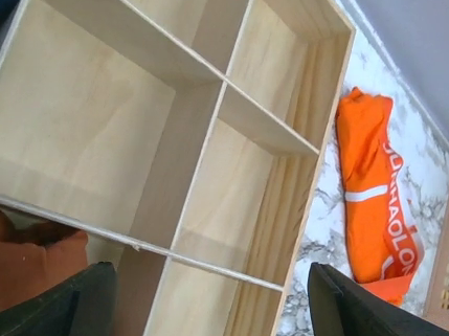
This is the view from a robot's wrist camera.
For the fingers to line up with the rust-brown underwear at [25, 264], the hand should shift 8.1 centimeters to the left.
